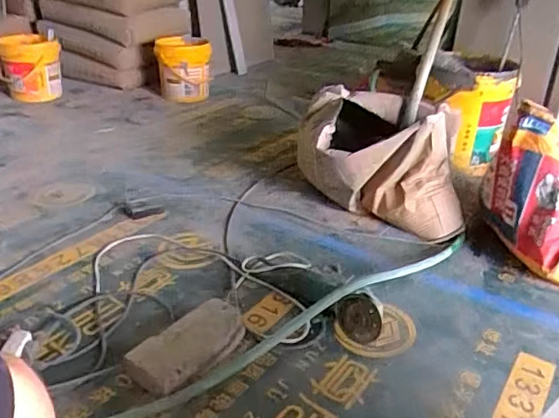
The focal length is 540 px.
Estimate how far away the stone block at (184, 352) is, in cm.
96.2
